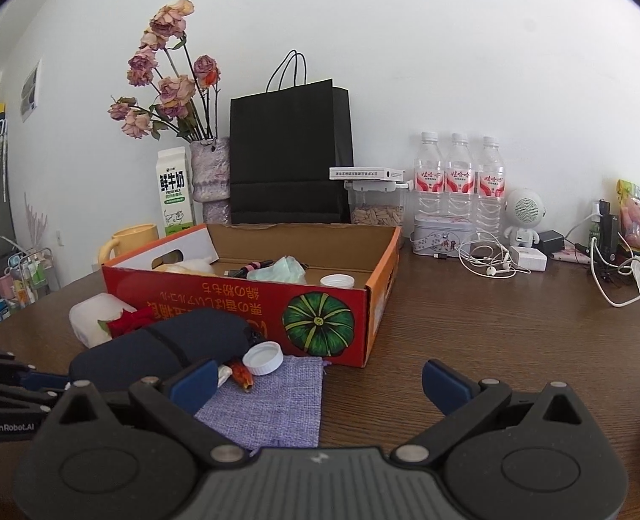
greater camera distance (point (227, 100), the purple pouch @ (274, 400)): point (227, 100)
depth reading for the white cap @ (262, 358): 21.8 cm
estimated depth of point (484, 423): 6.4 cm
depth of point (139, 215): 97.2 cm
